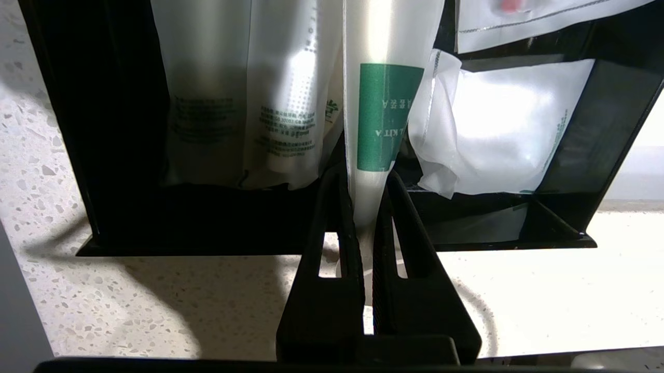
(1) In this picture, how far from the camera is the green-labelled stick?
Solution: approx. 9.2cm
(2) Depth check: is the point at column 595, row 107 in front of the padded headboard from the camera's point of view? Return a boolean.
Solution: padded headboard not found
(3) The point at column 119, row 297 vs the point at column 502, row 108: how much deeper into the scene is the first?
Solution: approx. 4.8cm
